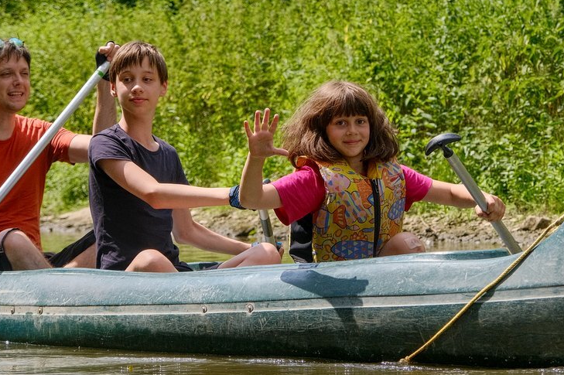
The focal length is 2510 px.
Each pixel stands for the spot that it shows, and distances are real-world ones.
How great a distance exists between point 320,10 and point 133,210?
12.4 meters

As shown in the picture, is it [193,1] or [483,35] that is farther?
[193,1]

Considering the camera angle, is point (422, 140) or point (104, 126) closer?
point (104, 126)

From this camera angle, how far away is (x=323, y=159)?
28.9 ft

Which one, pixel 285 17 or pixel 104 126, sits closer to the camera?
pixel 104 126

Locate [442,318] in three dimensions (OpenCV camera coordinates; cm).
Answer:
(53, 43, 821)

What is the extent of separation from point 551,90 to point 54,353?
9.54 metres

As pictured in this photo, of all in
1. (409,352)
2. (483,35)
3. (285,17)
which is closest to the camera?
(409,352)

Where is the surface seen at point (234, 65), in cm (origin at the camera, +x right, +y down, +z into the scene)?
(-43, -111, 2270)

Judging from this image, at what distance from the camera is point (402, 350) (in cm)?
845

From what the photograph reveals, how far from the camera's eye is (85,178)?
25.0 metres

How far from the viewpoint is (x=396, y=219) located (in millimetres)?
9168

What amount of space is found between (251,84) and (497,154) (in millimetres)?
4545

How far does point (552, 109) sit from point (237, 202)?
11.0 meters

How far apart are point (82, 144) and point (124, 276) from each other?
139cm

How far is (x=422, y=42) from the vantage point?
772 inches

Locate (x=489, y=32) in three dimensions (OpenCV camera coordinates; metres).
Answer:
(1.57, -1.18, 18.97)

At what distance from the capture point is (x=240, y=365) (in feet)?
29.0

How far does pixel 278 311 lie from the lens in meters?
8.82

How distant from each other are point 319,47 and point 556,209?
4.50 meters

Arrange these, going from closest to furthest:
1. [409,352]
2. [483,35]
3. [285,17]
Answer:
[409,352], [483,35], [285,17]

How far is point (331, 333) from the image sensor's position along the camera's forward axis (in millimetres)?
8653

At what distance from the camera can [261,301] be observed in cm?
889
